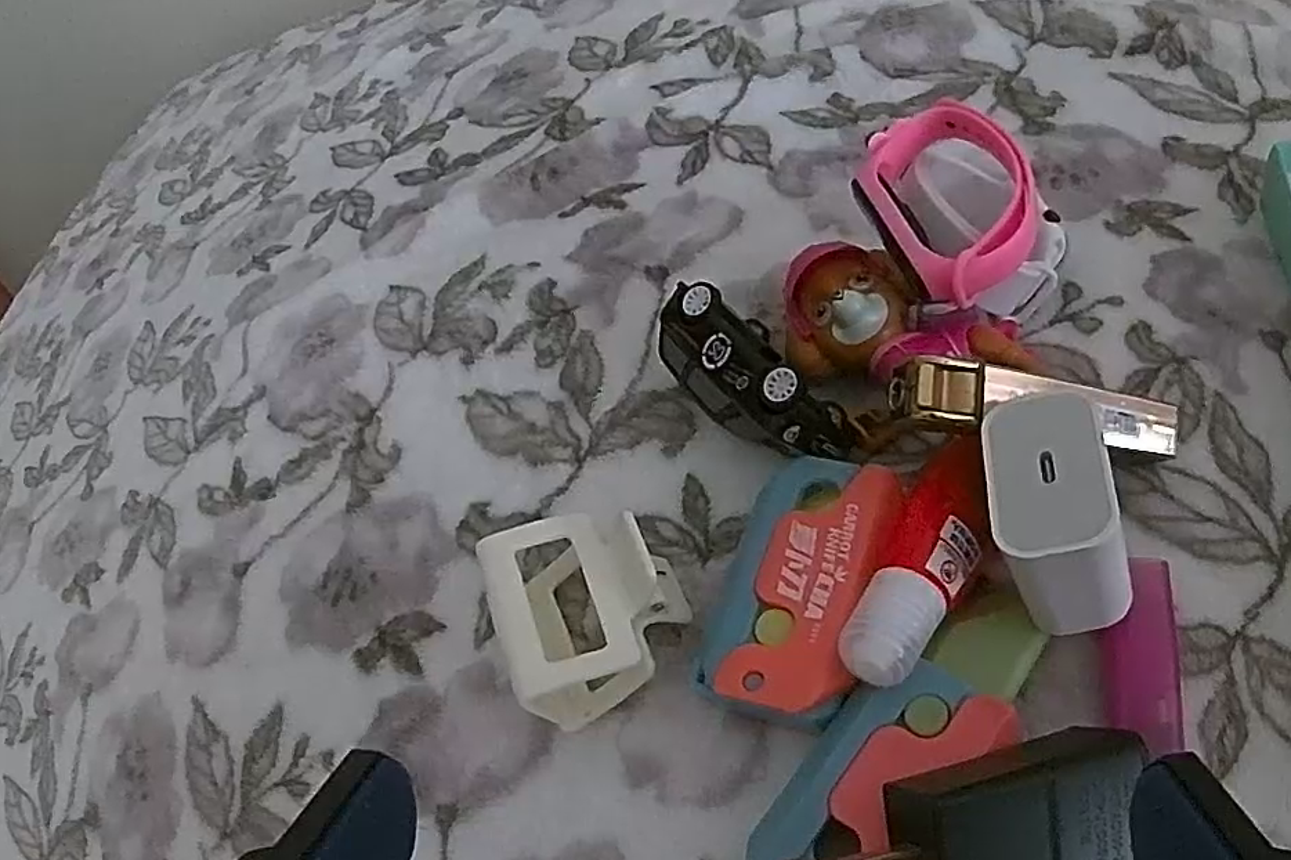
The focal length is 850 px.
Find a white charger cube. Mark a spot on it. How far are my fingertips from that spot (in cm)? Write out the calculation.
Where the fingertips would meet: pixel (766, 737), depth ≈ 13.1 cm
White charger cube: pixel (1051, 492), depth ≈ 17.4 cm
Ahead = object depth − fingertip depth = 17.4 − 13.1 = 4.3 cm
Right of the fingertips ≈ 6.1 cm
Down from the fingertips ≈ -4.0 cm
Distance = √(ahead² + right² + down²) = √(4.3² + 6.1² + (-4.0)²) = 8.5 cm
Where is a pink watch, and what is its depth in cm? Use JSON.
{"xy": [959, 279], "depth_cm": 21.8}
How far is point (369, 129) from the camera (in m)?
0.425
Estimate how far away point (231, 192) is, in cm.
44.1
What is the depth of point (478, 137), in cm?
38.4
